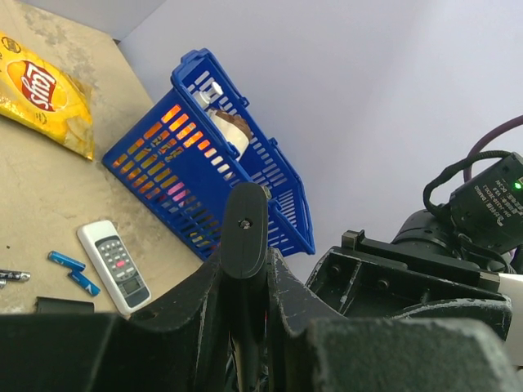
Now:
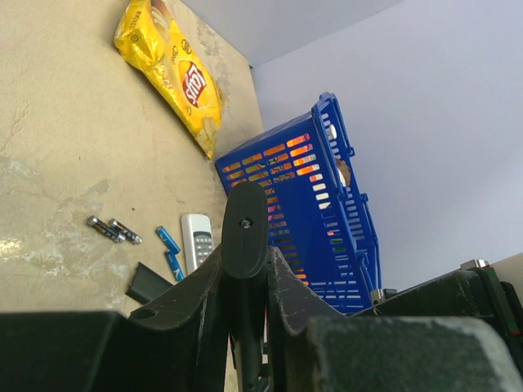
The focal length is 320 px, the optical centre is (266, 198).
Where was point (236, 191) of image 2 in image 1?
moved
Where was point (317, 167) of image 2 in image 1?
[200, 134]
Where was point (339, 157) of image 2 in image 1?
[234, 111]
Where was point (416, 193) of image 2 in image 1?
[319, 122]
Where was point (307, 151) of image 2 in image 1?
[185, 121]
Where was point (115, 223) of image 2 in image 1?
out of view
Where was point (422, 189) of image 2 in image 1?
[324, 117]
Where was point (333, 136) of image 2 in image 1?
[219, 93]
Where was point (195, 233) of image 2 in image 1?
[98, 242]
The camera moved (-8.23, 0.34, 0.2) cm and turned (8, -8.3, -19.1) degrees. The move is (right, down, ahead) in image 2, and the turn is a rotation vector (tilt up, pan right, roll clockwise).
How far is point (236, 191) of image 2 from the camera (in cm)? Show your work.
In image 1: it moved, so can't triangulate
Depth by eye ≈ 11.0 cm
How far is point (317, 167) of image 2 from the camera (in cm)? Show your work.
In image 1: (200, 134)
Lens distortion: small
With the camera's turn undone = (200, 134) rotated by (-8, 8.3, 19.1) degrees = (264, 170)
Shift in x = 264 - 317 = -53 px
Pixels from centre = 264 - 266 = -2 px
Depth = (focal length · move right - pixels from centre · move ahead) / shift = (320 · (-8.23) - (-2) · 0.2) / (-53) = (-2633.6 - (-0.4)) / (-53) = -2633.2 / (-53) = 49.7 cm
